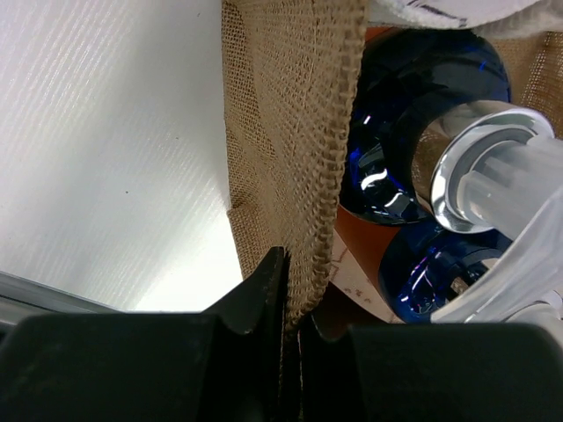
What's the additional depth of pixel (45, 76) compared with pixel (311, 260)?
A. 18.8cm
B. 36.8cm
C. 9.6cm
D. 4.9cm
C

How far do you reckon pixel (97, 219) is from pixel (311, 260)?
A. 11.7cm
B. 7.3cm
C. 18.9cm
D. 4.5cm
C

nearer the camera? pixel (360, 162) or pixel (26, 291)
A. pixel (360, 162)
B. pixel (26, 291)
A

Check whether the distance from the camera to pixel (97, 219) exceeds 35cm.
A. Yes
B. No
B

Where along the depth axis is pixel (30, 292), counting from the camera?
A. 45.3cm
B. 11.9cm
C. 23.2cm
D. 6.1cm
C

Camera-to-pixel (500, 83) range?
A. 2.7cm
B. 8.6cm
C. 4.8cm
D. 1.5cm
B

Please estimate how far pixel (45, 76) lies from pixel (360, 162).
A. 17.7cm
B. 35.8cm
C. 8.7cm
A

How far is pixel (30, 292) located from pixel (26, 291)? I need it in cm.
0.2cm

